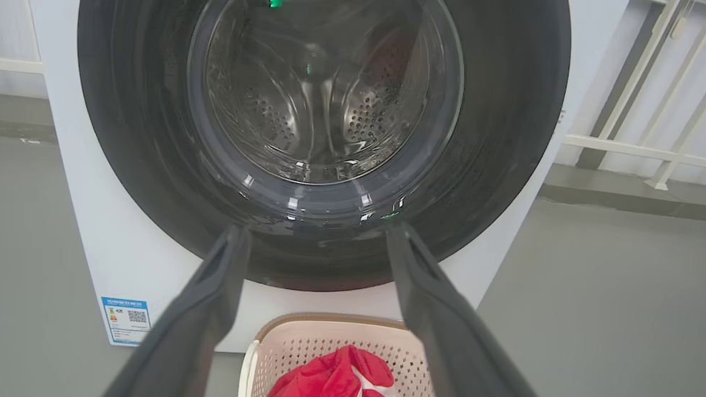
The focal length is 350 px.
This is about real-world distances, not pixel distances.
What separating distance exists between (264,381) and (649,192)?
156.6 centimetres

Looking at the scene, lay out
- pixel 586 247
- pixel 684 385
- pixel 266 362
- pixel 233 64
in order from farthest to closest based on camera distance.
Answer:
1. pixel 586 247
2. pixel 684 385
3. pixel 266 362
4. pixel 233 64

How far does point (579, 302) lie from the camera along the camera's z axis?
2.884 feet

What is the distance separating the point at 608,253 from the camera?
3.636ft

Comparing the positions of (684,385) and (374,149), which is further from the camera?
(684,385)

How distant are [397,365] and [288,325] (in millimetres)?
181

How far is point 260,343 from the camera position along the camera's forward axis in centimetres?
46.8

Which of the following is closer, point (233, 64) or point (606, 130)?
point (233, 64)

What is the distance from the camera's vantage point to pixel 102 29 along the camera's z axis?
0.871 feet

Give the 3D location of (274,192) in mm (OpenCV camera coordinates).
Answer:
(-99, -8, 435)

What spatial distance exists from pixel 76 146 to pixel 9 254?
50.5 cm

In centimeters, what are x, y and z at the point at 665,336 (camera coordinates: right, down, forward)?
(69.3, 30.7, 82.7)

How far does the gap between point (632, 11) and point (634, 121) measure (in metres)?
0.409

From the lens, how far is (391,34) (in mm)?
352

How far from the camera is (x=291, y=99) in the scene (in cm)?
39.2

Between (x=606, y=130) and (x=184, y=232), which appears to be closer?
(x=184, y=232)

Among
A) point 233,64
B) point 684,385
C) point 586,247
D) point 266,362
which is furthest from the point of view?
point 586,247

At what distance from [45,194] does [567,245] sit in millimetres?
1446

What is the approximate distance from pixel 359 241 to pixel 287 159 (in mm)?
134

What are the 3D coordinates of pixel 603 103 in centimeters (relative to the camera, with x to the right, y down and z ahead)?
(96.5, -36.9, 139.4)

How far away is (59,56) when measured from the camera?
29.5 cm

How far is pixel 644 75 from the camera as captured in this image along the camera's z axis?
1298 mm

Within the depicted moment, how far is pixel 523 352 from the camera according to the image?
2.321 feet
